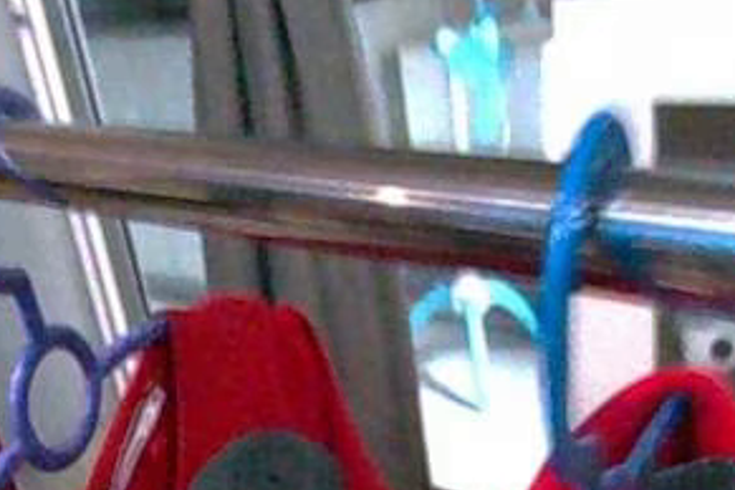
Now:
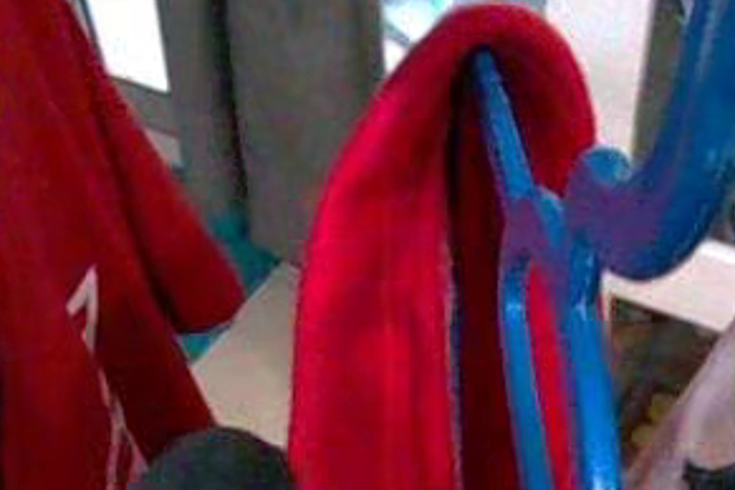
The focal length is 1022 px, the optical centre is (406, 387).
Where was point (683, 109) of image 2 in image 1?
moved
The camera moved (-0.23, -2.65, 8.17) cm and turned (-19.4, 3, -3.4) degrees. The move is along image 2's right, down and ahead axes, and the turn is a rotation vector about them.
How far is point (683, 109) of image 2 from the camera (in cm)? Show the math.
Match in image 1: it moved, so can't triangulate
Depth ≈ 7.6 cm
